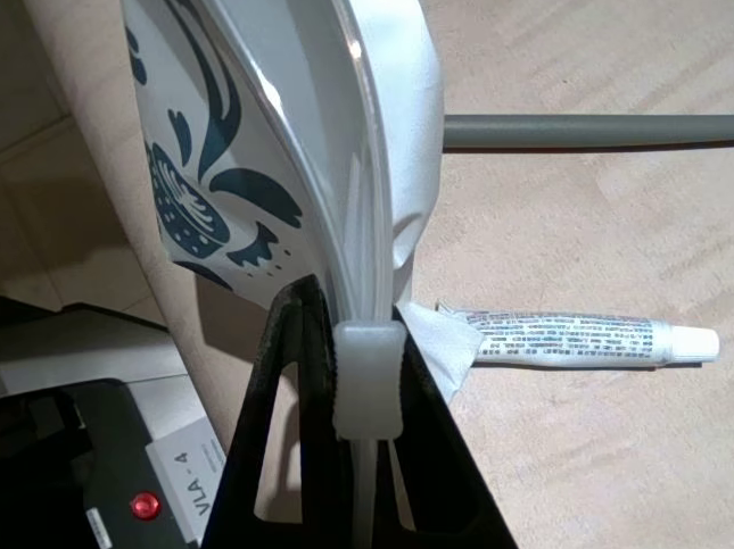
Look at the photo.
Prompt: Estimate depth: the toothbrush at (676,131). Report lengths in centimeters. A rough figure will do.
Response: About 21 centimeters from the camera.

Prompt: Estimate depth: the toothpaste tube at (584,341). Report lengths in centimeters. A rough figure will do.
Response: About 20 centimeters from the camera.

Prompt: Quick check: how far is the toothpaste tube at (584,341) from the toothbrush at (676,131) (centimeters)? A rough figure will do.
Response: It's about 7 centimeters.

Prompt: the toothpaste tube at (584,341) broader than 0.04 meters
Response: no

